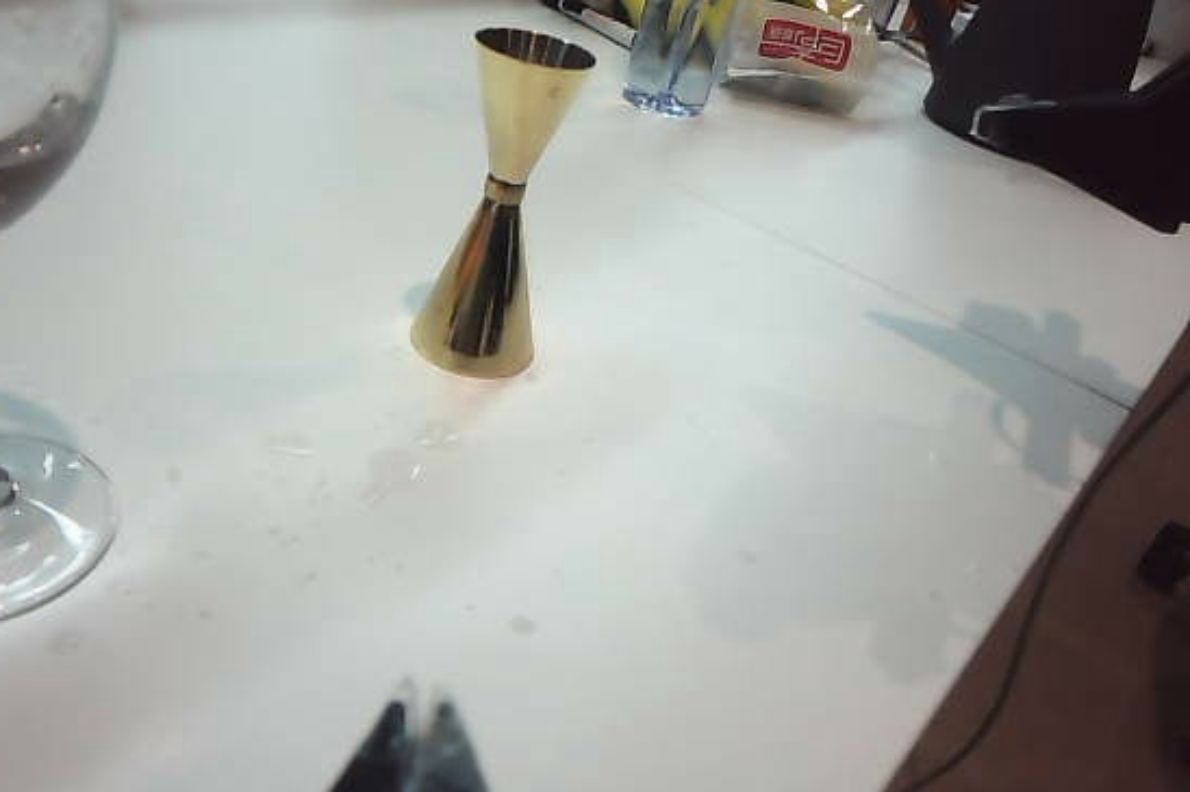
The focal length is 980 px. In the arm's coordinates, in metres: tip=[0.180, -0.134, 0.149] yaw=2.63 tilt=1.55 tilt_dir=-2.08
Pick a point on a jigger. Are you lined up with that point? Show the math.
Jigger: at (496, 207)
Spot straight below the gripper: below the image
Gap right in the image ≈ 0.007 m
Gap up in the image ≈ 0.286 m
Image right, in the arm's axes = (cos(yaw), sin(yaw)) = (cos(2.63), sin(2.63)) = (-0.872, 0.490)
Image up, in the arm's axes = (-sin(yaw), cos(yaw)) = (-0.490, -0.872)
Move = gap right × image right + gap up × image up = 0.007 × (-0.872, 0.490) + 0.286 × (-0.490, -0.872) = (-0.146, -0.246) m
Goal = tip + move = (0.180, -0.134) + (-0.146, -0.246) = (0.034, -0.380) m
Length of the move = √((-0.146)² + (-0.246)²) = 0.286 m
Lined up (within 0.02 m)? 0.286 ≥ 0.02, so no
